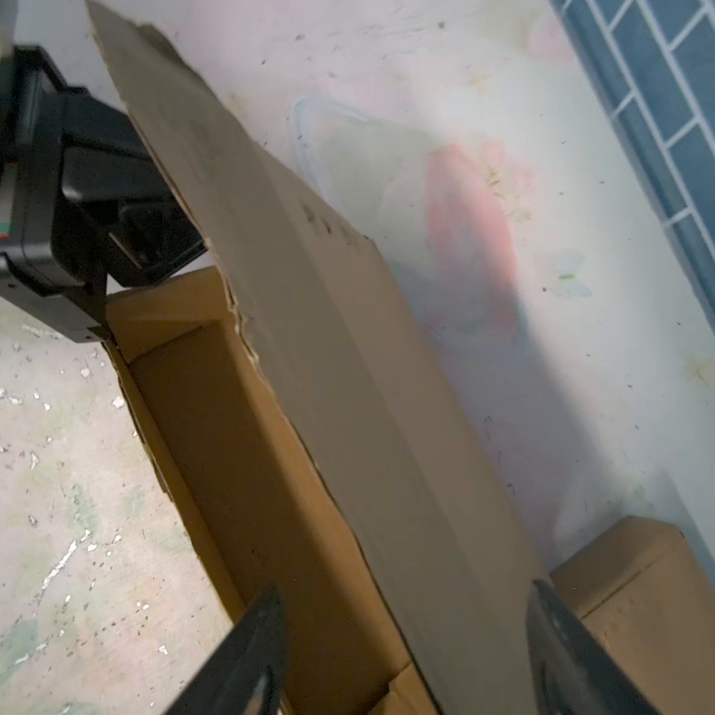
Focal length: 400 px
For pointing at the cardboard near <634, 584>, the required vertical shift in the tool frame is down.
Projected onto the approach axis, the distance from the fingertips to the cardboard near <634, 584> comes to 5 inches.
